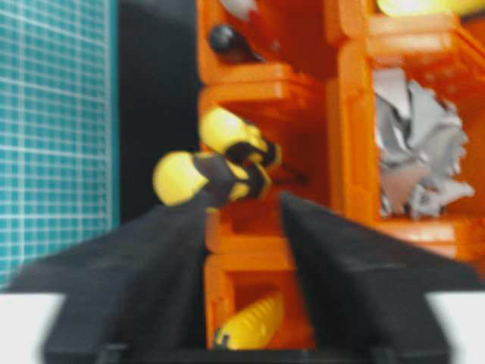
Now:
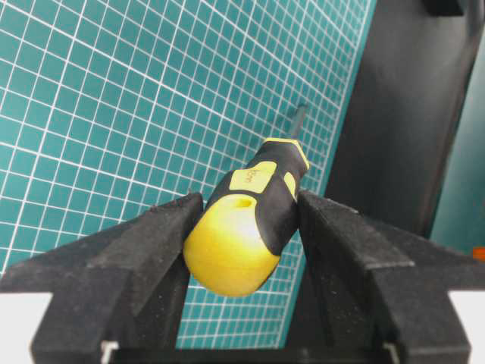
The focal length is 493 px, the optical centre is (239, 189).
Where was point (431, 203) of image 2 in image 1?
hidden
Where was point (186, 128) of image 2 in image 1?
out of view
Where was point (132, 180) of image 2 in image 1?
out of view
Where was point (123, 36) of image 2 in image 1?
out of view
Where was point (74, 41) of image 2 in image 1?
out of view
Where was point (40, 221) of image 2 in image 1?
out of view
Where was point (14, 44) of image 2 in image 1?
out of view
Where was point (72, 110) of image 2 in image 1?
out of view
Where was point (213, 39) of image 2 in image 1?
out of view
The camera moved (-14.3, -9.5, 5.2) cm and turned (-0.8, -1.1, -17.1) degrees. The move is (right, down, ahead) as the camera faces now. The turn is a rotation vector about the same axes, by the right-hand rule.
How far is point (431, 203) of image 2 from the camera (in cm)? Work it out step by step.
In image 1: hidden, so can't triangulate
Depth ≈ 56.3 cm
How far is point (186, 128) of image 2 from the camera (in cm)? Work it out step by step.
In image 1: out of view, so can't triangulate
Depth ≈ 24.9 cm
